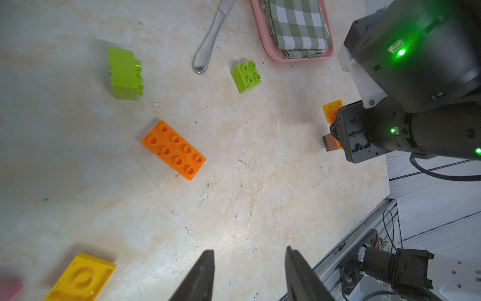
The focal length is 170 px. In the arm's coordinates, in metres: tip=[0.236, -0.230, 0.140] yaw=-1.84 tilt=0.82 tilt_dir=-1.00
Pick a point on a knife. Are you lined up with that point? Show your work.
Knife: pixel (203, 57)
Spot straight below the gripper: (183, 215)
Offset right in the image ~ 0.015 m
Offset up in the image ~ 0.187 m
Image right, in the arm's axes = (cos(yaw), sin(yaw)) = (cos(-1.84), sin(-1.84)) = (-0.266, -0.964)
Image up, in the arm's axes = (-sin(yaw), cos(yaw)) = (0.964, -0.266)
Move = offset right * image right + offset up * image up = 0.015 * (-0.266, -0.964) + 0.187 * (0.964, -0.266) = (0.176, -0.064) m
New position = tip + move = (0.236, -0.230) + (0.176, -0.064) = (0.412, -0.294) m
Distance to move = sqrt(0.176**2 + (-0.064)**2) = 0.187 m
Lined up (within 0.02 m)? 0.187 >= 0.02, so no
